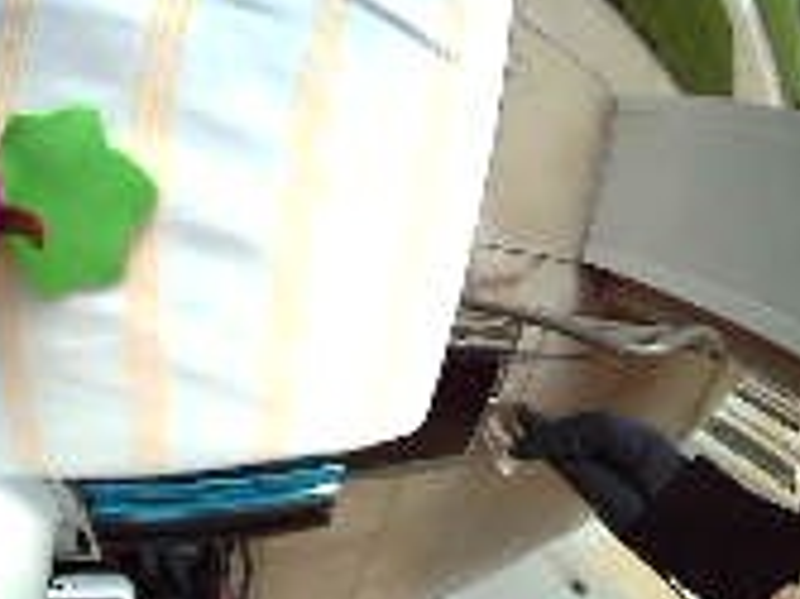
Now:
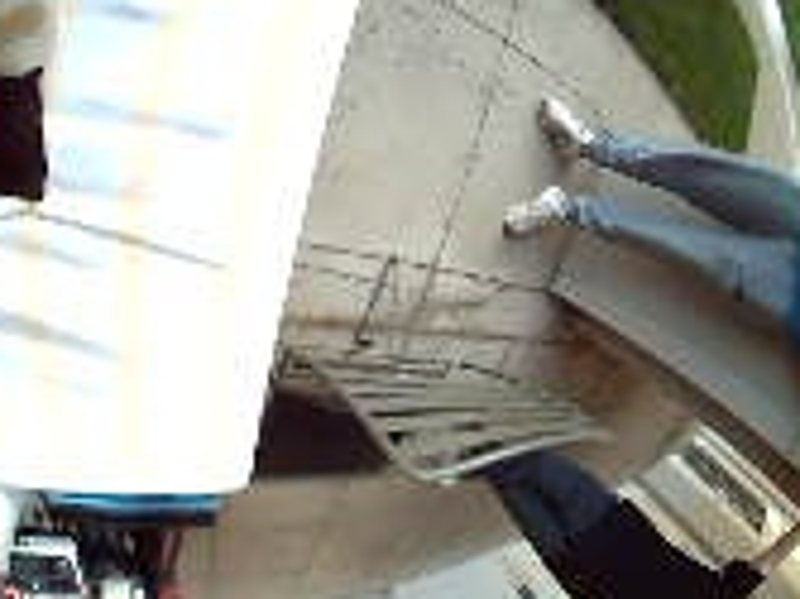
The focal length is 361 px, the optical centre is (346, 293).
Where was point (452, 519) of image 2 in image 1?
[499, 517]
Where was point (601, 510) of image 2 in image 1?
[675, 465]
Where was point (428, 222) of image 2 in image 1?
hidden
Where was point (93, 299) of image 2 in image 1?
[270, 64]
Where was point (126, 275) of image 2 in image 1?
[326, 35]
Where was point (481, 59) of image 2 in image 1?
hidden
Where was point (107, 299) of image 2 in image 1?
[292, 67]
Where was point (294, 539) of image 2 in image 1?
[345, 557]
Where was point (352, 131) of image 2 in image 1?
hidden
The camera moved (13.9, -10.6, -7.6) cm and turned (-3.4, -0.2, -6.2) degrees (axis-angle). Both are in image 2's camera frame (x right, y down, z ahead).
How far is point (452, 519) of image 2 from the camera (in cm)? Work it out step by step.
In image 1: (499, 517)
Lens distortion: too large to triangulate
Depth by eye ≈ 220.7 cm
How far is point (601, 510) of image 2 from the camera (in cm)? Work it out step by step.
In image 1: (675, 465)
Lens distortion: too large to triangulate
Depth by eye ≈ 97.9 cm
